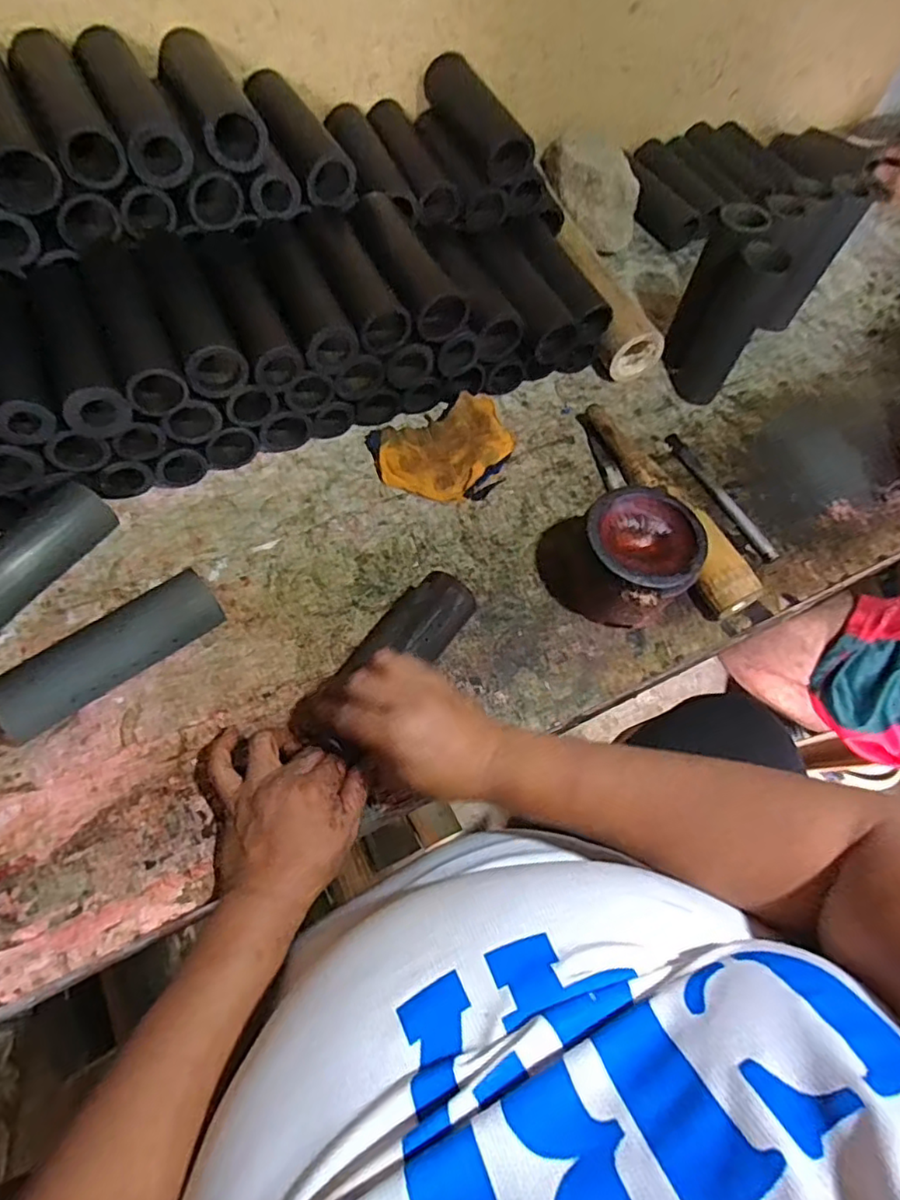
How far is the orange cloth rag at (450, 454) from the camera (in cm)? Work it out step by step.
Opposite edges: (383, 484), (508, 429)
Physical size ≈ 15.2 cm
Size in pixels = sqrt((508 - 383)^2 + (484 - 429)^2) = 137 px
Focal length ≈ 610 px
Depth = focal length * physical size / size in pixels = 610 * 15.2 / 137 = 67.7 cm
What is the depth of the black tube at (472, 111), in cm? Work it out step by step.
Opposite edges: (430, 63), (525, 176)
Physical size ≈ 17.2 cm
Size in pixels = sqrt((525 - 430)^2 + (176 - 63)^2) = 148 px
Depth = focal length * physical size / size in pixels = 610 * 17.2 / 148 = 70.9 cm
